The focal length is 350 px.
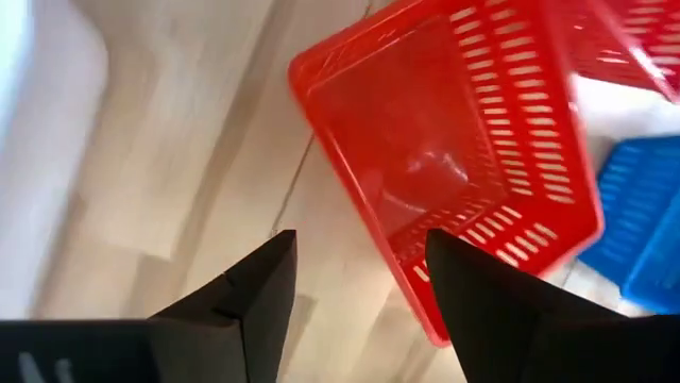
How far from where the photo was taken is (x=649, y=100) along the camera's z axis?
0.817 ft

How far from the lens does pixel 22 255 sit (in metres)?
0.159

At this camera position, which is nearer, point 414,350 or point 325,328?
point 325,328

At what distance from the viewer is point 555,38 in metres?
0.162

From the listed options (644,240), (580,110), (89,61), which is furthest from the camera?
(580,110)

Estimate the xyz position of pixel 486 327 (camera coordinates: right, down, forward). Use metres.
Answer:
(0.032, 0.029, 0.074)

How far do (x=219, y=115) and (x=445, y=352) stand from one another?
0.225 m

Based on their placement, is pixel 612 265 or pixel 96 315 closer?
pixel 96 315

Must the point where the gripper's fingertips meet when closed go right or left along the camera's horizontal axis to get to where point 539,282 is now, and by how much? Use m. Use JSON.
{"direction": "right", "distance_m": 0.031}

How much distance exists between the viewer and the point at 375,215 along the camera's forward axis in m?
0.209

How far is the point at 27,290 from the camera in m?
0.163

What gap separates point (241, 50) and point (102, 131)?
7.3 cm

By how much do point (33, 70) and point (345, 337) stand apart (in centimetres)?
21.2

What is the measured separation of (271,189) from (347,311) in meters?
0.094

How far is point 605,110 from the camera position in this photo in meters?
0.238

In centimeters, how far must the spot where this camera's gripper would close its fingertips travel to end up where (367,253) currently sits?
10.6

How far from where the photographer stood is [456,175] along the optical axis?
0.712 feet

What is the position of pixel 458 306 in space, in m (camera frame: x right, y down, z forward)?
(0.030, 0.029, 0.086)

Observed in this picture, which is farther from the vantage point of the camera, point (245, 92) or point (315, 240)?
point (315, 240)

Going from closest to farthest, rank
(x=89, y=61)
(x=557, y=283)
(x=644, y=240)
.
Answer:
(x=89, y=61)
(x=644, y=240)
(x=557, y=283)

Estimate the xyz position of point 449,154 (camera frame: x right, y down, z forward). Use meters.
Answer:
(0.068, -0.023, 0.212)

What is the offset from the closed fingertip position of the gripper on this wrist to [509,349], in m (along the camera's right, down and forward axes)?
(0.023, 0.012, -0.043)

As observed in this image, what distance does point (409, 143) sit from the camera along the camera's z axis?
0.203 m

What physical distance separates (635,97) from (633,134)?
0.027 m

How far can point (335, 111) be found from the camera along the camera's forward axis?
0.609 ft

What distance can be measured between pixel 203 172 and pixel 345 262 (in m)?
0.096

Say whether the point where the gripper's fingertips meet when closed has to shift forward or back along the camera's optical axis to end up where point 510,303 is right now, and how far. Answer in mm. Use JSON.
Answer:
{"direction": "back", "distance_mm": 43}
